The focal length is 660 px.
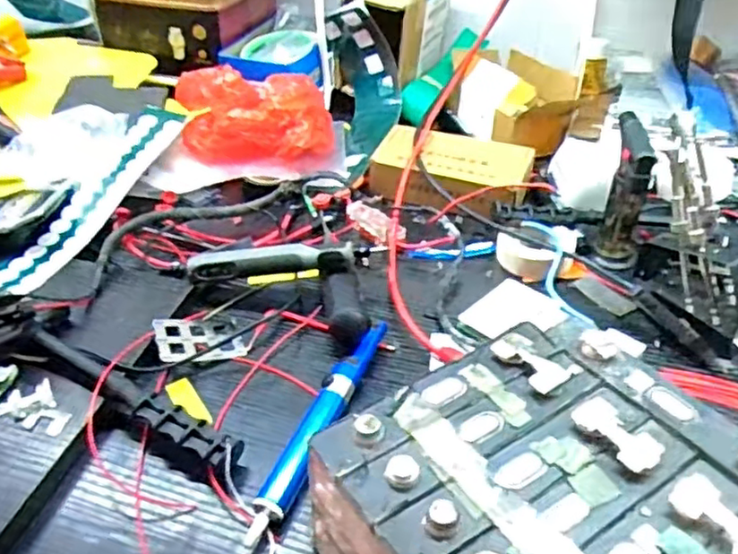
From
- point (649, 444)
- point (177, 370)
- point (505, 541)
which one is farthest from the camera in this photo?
point (177, 370)

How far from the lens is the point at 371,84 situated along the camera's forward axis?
810 mm

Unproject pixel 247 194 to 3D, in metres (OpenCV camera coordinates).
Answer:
(-0.128, -0.087, 0.695)

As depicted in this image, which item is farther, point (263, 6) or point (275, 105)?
point (263, 6)

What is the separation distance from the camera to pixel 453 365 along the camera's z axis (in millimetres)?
351

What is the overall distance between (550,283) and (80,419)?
1.191 ft

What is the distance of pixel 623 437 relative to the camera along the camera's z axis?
30.9 cm

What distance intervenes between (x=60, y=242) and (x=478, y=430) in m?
0.44

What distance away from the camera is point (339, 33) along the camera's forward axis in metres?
0.77

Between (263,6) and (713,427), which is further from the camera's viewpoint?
(263,6)

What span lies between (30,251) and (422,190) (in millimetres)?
358

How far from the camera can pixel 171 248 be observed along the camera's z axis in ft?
1.96

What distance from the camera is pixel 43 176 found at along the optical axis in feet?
2.01

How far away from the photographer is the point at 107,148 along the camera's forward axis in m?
0.64

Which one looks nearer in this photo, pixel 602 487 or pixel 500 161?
pixel 602 487

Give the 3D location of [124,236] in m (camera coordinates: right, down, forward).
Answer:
(-0.212, -0.035, 0.570)

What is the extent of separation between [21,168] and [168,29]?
0.867ft

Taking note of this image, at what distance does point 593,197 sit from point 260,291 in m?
0.33

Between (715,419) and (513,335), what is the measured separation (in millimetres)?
105

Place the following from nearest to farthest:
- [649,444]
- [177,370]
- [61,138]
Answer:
[649,444] < [177,370] < [61,138]

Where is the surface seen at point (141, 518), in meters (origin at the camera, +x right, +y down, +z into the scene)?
(-0.135, 0.143, 0.390)

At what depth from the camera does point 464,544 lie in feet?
0.89

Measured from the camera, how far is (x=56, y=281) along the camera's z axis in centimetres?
54.2
